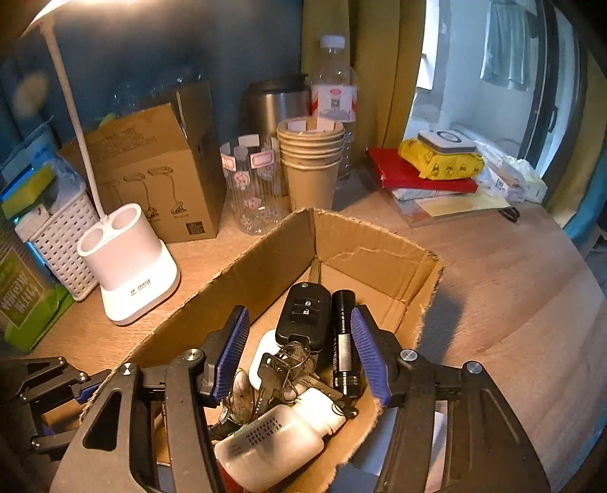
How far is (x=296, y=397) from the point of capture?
131 millimetres

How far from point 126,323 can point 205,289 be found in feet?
0.44

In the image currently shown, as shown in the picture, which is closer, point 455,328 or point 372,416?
point 372,416

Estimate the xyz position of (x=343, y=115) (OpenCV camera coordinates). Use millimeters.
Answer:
(56, -168, 261)

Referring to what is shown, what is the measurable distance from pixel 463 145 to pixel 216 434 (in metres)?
0.43

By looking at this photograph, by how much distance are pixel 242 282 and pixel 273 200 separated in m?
0.11

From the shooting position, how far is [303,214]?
200 millimetres

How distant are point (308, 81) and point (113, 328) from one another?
372 mm

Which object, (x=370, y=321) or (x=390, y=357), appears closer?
(x=390, y=357)

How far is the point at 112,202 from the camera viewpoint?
212mm

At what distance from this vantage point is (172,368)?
0.216ft

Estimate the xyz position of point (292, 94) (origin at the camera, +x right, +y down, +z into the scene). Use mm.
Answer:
(-9, -181, 234)

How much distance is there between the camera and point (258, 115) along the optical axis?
250 millimetres

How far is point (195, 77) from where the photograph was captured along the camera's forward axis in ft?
0.70

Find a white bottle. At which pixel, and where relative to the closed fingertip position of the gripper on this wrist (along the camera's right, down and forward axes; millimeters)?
(273, 448), offset (-15, 71, -38)

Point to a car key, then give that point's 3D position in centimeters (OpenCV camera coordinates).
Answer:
(304, 315), at (0.3, 4.8, 16.4)

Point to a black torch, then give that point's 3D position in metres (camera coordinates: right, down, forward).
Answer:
[343, 341], at (0.031, 0.067, 0.157)

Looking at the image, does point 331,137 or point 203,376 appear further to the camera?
point 331,137

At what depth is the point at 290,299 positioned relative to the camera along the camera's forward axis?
0.18 m

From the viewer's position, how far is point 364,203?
0.32 meters
